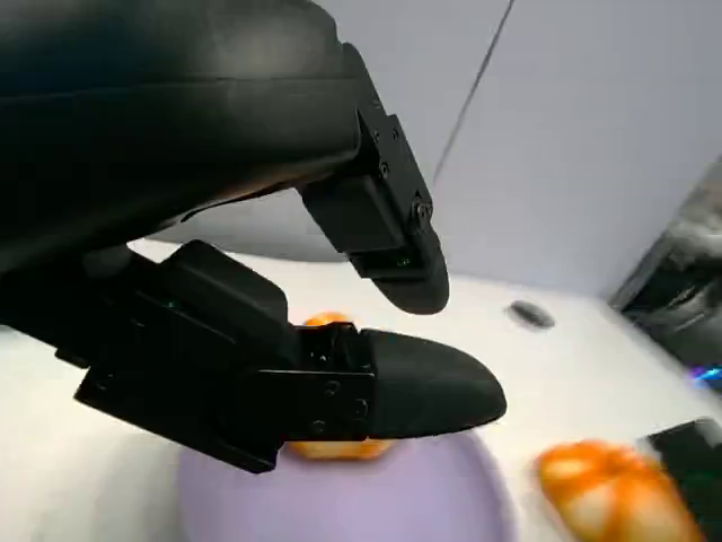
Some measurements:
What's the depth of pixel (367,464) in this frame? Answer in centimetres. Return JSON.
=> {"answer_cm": 30.2}
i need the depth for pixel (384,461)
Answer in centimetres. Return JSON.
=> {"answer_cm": 30.7}
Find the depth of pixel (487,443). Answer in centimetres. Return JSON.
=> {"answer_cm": 36.0}
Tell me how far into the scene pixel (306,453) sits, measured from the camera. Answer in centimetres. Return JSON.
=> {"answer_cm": 28.9}
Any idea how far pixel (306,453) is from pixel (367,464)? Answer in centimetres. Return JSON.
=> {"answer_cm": 4.3}
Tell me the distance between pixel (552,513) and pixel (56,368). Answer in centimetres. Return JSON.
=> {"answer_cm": 35.7}
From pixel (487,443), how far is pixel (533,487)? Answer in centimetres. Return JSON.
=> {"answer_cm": 4.5}
